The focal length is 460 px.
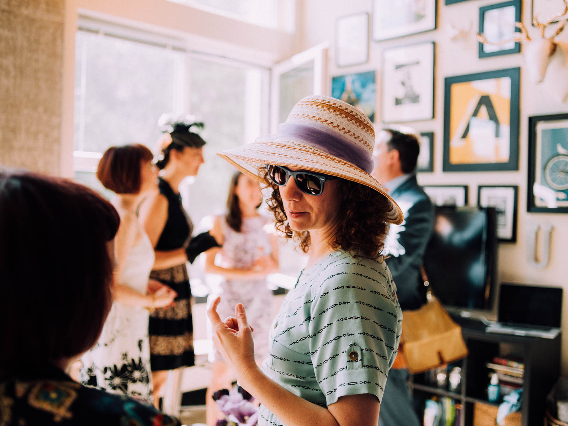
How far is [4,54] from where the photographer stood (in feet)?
8.96

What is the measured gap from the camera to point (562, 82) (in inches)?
109

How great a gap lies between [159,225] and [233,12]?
104 inches

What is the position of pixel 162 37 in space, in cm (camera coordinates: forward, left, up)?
(364, 95, 137)

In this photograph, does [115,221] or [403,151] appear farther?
[403,151]

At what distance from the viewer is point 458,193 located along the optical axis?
329 centimetres

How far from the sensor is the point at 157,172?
2.49 meters

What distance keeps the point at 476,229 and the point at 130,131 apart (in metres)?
2.59

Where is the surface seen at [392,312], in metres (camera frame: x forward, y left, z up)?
(0.92, -0.22, -0.20)

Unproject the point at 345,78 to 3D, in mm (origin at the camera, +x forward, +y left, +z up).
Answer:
(4026, -535, 1170)

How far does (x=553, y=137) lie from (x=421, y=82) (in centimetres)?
104

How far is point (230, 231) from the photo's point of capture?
2.87 m

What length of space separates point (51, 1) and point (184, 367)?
2.37 metres

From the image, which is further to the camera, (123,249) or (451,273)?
(451,273)

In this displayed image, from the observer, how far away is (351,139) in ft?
3.56

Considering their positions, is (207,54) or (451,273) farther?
(207,54)

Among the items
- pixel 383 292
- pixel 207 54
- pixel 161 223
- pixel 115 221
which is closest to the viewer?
pixel 115 221

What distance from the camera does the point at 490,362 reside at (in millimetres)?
2837

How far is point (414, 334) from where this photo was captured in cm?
222

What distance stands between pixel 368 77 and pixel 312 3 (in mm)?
1075

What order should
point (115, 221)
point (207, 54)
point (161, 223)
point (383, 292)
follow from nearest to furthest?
point (115, 221) < point (383, 292) < point (161, 223) < point (207, 54)

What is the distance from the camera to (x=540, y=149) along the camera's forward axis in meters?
2.93

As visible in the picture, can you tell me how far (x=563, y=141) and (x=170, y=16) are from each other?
9.56 ft
